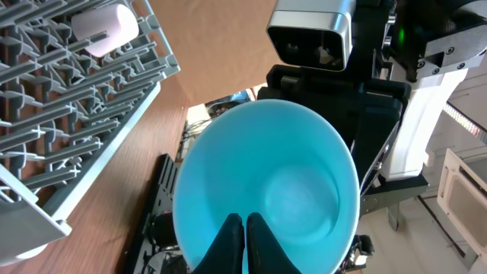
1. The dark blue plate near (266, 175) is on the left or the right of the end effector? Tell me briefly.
Confirmed: right.
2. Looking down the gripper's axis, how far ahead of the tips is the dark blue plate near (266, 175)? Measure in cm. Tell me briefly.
3.8 cm ahead.
